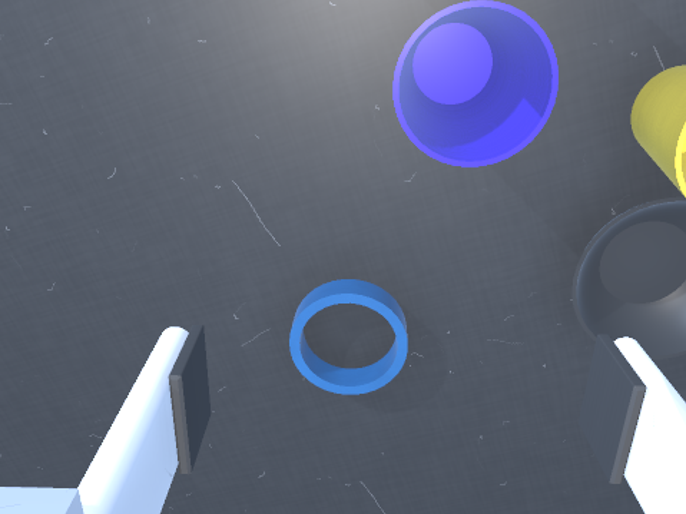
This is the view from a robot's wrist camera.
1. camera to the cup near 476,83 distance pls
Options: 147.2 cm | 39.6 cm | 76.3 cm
39.6 cm
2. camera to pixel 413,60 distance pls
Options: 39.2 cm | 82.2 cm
39.2 cm
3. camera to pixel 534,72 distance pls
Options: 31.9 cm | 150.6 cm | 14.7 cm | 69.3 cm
31.9 cm
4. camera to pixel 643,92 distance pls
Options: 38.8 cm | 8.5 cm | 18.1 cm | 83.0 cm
38.8 cm
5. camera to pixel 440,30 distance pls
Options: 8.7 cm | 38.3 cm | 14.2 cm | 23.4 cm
38.3 cm
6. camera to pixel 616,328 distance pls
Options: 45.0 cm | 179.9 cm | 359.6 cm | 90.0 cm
45.0 cm
